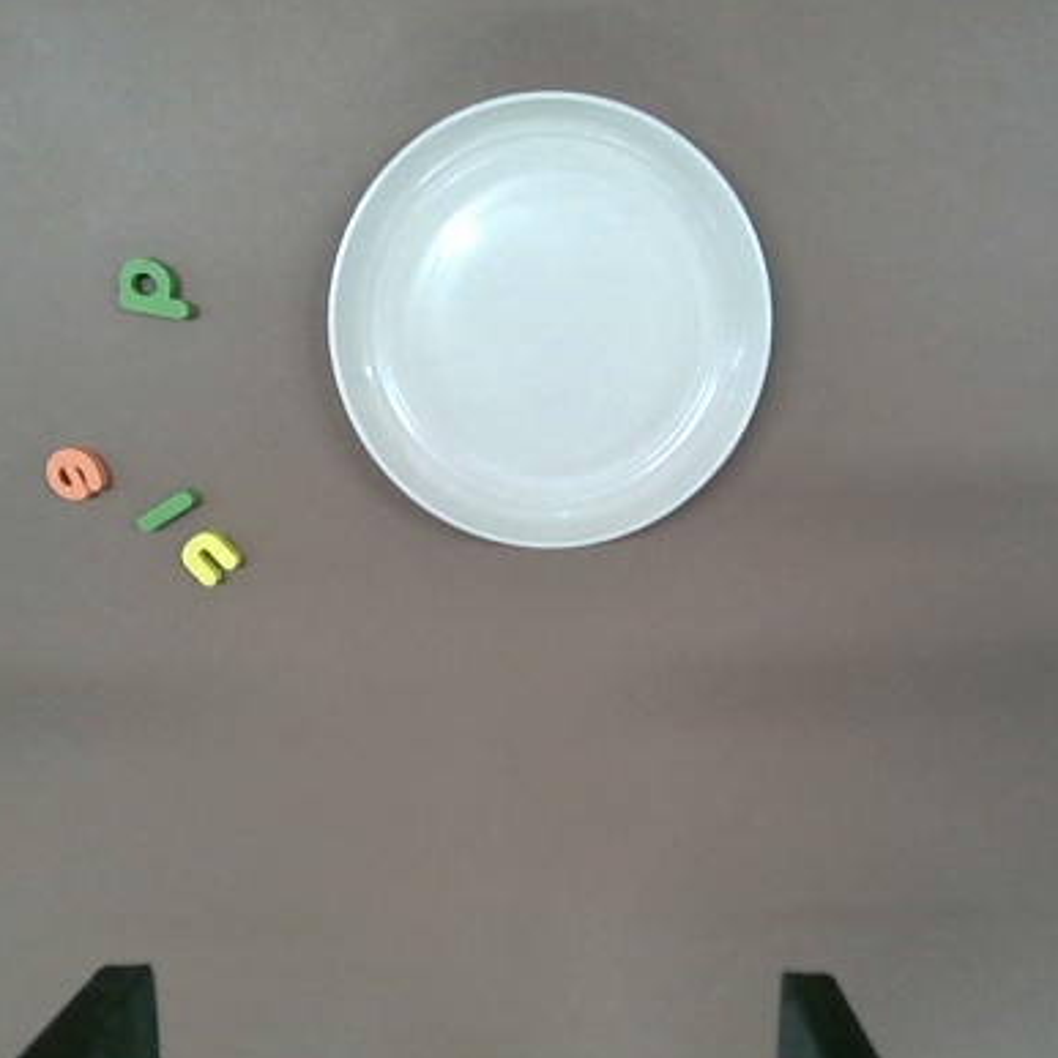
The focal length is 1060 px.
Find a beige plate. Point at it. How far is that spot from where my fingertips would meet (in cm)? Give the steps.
Where the fingertips would meet: at (478, 996), depth ≈ 16.4 cm
Beige plate: at (553, 318), depth ≈ 48.9 cm
Forward = object depth − fingertip depth = 48.9 − 16.4 = 32.5 cm
Right of the fingertips ≈ 1.3 cm
Down from the fingertips ≈ -19.5 cm
Straight-line distance = √(forward² + right² + down²) = √(32.5² + 1.3² + (-19.5)²) = 37.9 cm
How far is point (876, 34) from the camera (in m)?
0.46
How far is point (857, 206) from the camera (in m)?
0.48
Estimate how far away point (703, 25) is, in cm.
45.5
